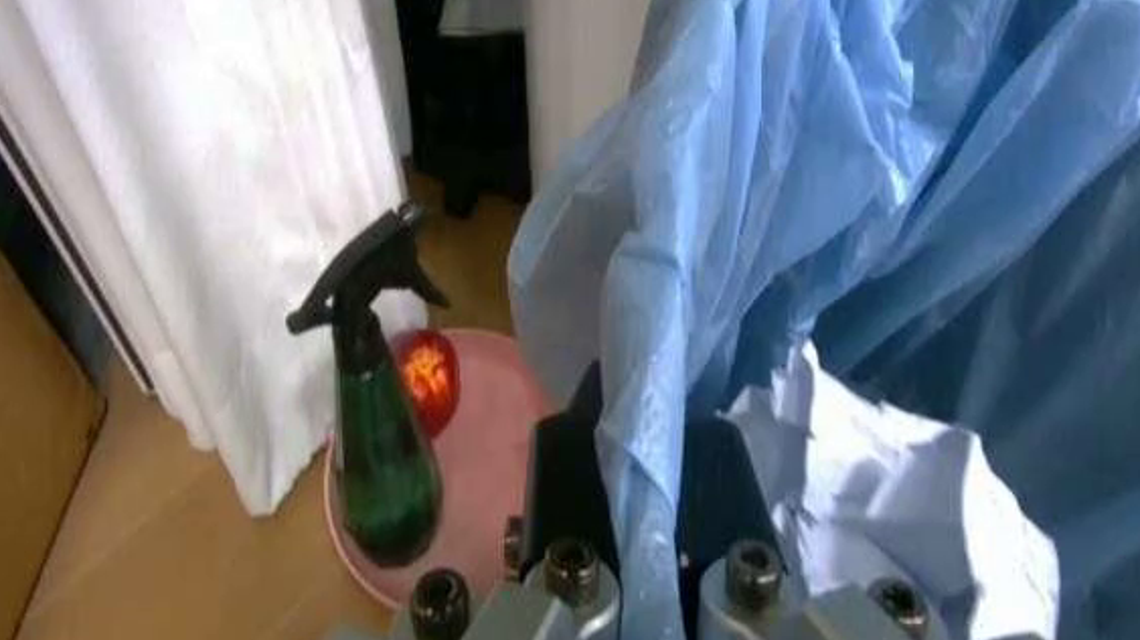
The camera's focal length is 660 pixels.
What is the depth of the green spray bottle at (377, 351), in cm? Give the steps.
Physical span ≈ 20.9 cm
Opposite edges: (348, 246), (430, 540)
Apparent span = √((430 − 348)² + (540 − 246)²) = 305 px
Depth = focal length × physical span ÷ apparent span = 660 × 20.9 ÷ 305 = 45.2 cm
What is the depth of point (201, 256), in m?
0.411
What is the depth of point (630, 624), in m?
0.097
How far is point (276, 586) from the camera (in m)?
0.516
